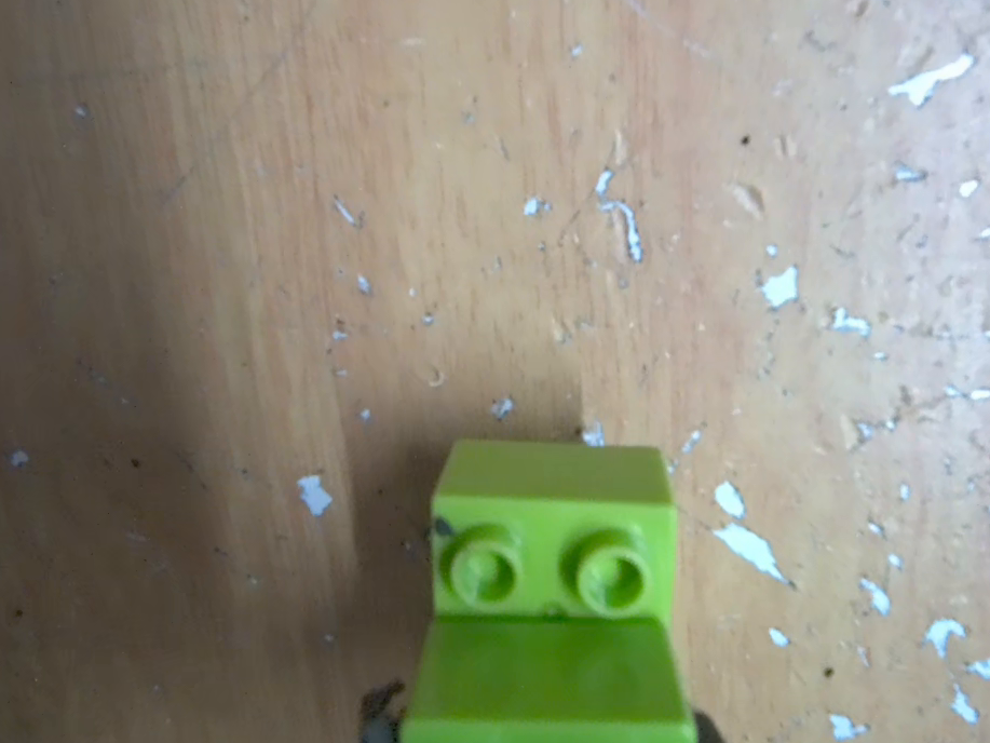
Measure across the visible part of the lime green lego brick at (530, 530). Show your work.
True size ≈ 3.0 cm
Edges: (434, 526), (675, 536)
Size in pixels = √((675 - 434)² + (536 - 526)²) = 241 px
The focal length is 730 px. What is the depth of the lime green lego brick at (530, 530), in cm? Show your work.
Depth = focal length × true size / size in pixels = 730 × 3.0 / 241 = 9.1 cm
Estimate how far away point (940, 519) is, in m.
0.130
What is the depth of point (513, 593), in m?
0.087
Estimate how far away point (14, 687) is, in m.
0.147
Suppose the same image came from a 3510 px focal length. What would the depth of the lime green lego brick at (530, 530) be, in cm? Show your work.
Depth = focal length × true size / size in pixels = 3510 × 3.0 / 241 = 43.7 cm
